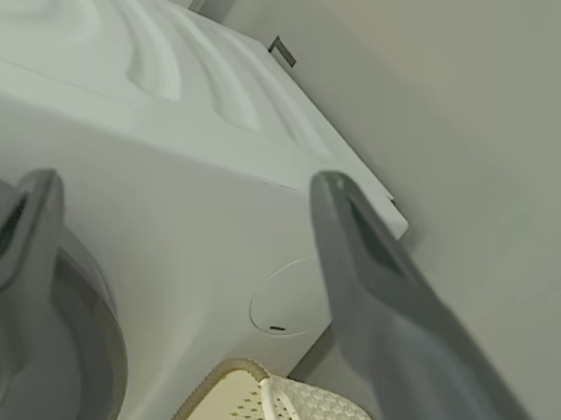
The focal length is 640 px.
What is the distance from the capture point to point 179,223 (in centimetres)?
51.4

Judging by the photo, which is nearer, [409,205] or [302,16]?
[409,205]

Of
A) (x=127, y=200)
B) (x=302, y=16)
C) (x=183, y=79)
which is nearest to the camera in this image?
(x=127, y=200)

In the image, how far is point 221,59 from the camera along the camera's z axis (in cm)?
71.8

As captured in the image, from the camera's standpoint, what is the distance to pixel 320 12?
35.02 inches

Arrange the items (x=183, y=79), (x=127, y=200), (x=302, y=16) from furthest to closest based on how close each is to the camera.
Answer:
(x=302, y=16) > (x=183, y=79) > (x=127, y=200)

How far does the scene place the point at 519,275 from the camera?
1.831 ft

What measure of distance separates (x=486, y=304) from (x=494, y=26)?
0.885ft

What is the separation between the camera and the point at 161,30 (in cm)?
70.3

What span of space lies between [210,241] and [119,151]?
123mm

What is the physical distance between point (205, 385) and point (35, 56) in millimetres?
347

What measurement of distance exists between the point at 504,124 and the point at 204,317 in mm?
322

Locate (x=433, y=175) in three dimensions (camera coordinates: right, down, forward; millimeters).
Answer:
(146, -36, 655)

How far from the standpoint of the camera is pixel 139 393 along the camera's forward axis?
61.9cm

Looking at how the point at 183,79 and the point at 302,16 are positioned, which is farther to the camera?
the point at 302,16

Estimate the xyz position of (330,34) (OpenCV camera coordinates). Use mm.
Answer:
(65, -236, 856)

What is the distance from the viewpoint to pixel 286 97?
2.396ft

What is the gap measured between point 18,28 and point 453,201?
0.421 metres

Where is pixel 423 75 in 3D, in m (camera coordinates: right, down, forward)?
(0.148, -0.145, 0.701)

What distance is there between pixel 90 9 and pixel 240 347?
0.379 m

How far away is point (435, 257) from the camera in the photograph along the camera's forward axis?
0.629m

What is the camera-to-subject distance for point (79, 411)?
54.7 centimetres

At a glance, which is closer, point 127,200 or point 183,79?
point 127,200
